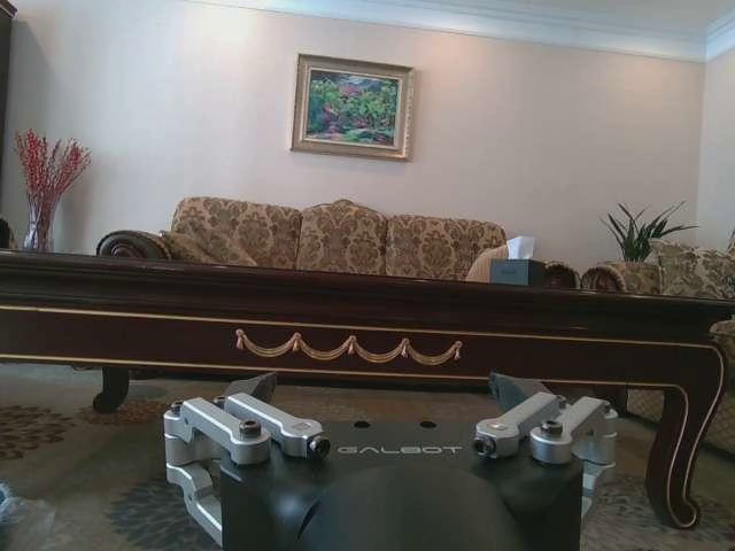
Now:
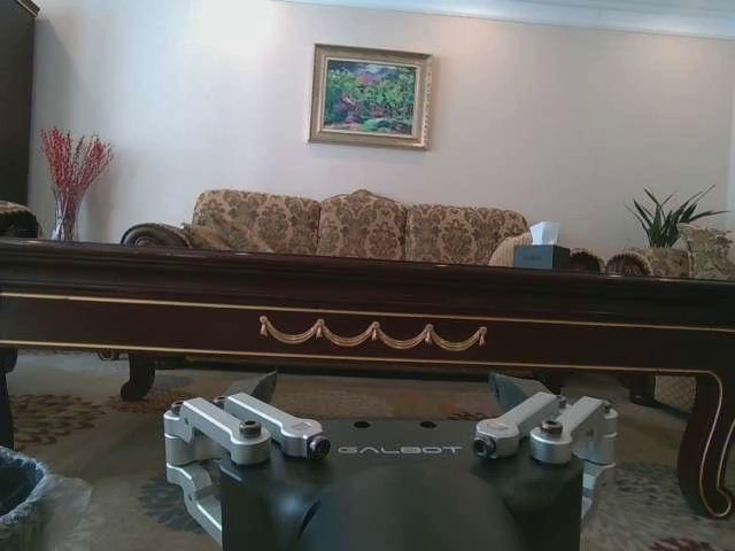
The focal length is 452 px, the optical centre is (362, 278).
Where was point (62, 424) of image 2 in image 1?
[30, 437]
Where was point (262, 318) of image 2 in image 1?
[238, 331]
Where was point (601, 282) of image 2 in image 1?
[574, 299]
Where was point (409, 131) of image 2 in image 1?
[391, 142]
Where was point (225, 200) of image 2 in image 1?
[205, 207]
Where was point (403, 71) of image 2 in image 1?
[386, 83]
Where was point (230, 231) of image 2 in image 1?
[209, 239]
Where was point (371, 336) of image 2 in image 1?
[347, 350]
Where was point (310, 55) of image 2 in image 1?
[293, 65]
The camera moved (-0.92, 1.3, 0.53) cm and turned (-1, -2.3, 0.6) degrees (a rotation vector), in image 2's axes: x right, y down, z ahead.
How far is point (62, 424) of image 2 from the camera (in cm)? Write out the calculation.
Same point in image 1: (30, 437)
Lens distortion: small
Corrected for the turn = (30, 437) rotated by (1, 2.3, -0.6) degrees = (61, 427)
Disparity in y = 427 - 424 = 3 px, too small to triangulate
Depth by eye ≈ 128.1 cm
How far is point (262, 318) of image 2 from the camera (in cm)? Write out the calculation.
Same point in image 1: (238, 331)
Lens distortion: small
Corrected for the turn = (238, 331) rotated by (1, 2.3, -0.6) degrees = (258, 324)
Disparity in y = 324 - 318 = 6 px, too small to triangulate
Depth by eye ≈ 87.8 cm
